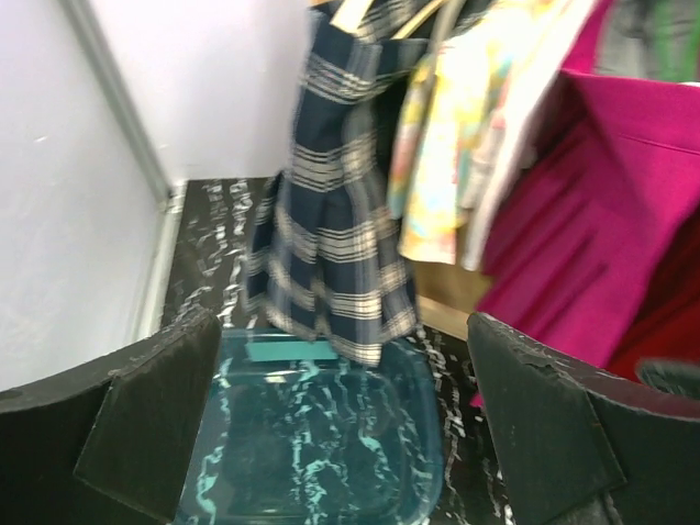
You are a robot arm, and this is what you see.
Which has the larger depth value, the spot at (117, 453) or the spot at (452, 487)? spot at (452, 487)
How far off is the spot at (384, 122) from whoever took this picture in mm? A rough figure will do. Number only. 417
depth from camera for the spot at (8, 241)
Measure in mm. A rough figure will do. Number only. 453
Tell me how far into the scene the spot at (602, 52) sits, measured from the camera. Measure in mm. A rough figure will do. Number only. 422
